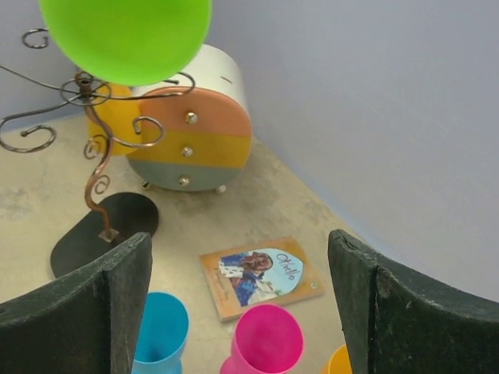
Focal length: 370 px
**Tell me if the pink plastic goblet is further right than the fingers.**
yes

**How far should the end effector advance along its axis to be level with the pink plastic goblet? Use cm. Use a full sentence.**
Measured along the approach axis, the fingertips are short of the pink plastic goblet by 7.6 cm.

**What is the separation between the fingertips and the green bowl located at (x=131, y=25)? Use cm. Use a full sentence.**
The Euclidean distance from the gripper fingertips to the green bowl is 12.7 cm.

